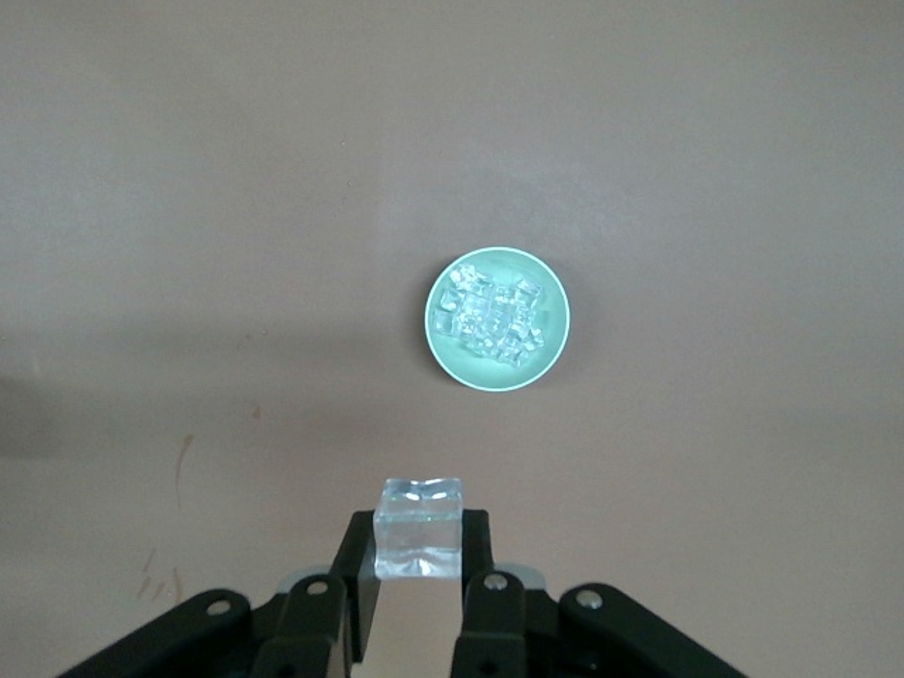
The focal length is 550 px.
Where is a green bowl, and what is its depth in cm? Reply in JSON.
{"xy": [506, 264], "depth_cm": 53.3}
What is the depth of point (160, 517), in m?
0.58
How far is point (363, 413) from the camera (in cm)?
56.9
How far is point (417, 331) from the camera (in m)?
0.56
